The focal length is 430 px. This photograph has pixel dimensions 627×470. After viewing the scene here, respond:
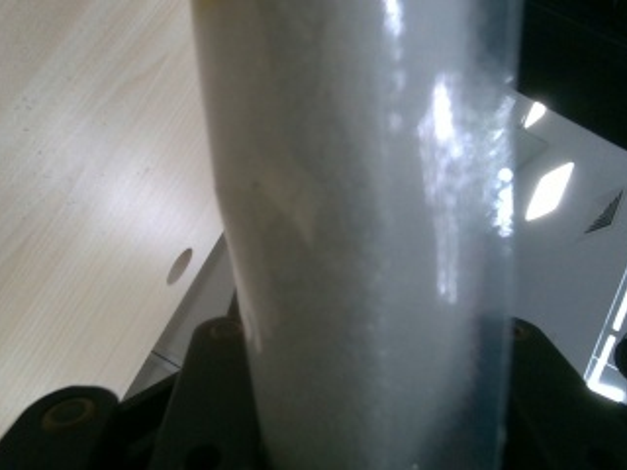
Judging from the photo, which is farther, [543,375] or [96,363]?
[96,363]

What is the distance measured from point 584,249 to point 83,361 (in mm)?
2629

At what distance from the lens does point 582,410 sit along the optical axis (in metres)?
0.062

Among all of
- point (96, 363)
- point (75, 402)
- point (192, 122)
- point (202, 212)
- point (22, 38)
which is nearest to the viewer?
point (75, 402)

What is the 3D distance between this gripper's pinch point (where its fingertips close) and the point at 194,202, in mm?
364

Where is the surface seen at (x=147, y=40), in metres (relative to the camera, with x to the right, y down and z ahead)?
(-0.097, -0.114, 0.246)

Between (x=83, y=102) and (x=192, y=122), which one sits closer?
(x=83, y=102)

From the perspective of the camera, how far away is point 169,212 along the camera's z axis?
39.9 centimetres

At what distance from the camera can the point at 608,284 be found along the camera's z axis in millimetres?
2295

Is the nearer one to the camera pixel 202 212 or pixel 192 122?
pixel 192 122

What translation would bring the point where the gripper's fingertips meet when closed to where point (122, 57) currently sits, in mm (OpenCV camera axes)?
(-112, -105, 121)

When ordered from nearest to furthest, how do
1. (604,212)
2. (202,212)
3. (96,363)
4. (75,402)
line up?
(75,402) < (96,363) < (202,212) < (604,212)

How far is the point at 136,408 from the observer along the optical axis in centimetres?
7.0

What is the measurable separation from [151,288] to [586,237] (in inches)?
101.47

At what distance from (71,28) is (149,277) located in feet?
0.940

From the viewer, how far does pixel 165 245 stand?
0.431 metres

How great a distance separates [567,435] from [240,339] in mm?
53

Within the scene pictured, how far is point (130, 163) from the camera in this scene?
29.2cm

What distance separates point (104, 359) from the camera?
42.9cm

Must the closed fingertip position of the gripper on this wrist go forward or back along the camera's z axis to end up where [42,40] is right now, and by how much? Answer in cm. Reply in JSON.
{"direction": "forward", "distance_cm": 6.6}

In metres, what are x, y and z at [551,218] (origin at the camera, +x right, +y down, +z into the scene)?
(1.371, -0.096, 2.479)

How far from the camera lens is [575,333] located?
7.457 ft

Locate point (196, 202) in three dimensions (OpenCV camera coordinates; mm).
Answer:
(-125, -35, 453)

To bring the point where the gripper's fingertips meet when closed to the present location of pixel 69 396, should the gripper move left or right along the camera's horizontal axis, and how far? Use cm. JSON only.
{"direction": "left", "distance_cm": 4.5}

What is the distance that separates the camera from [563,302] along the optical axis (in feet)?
7.651

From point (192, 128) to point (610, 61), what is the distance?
2.141 feet

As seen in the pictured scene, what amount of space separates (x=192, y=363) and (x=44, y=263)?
236mm
